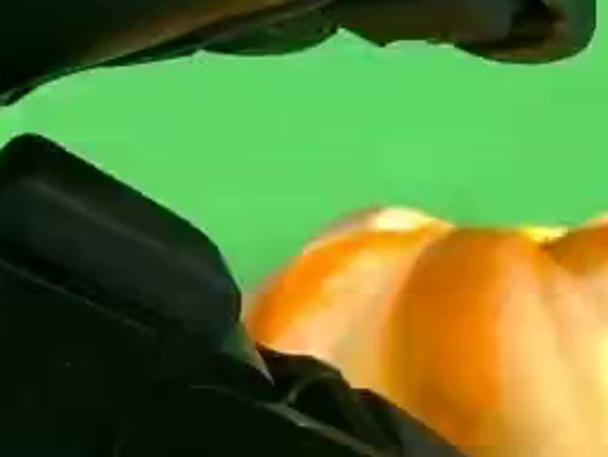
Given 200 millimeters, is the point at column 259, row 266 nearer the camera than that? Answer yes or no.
No.
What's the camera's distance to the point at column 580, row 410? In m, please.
It's roughly 0.130 meters from the lens.
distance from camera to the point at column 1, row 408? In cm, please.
About 8.7 centimeters from the camera.
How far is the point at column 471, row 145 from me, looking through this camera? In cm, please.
Roughly 30.2 centimeters from the viewpoint.
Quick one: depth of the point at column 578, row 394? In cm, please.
About 13.1 centimeters from the camera.
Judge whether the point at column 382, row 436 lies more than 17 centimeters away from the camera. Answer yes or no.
No.
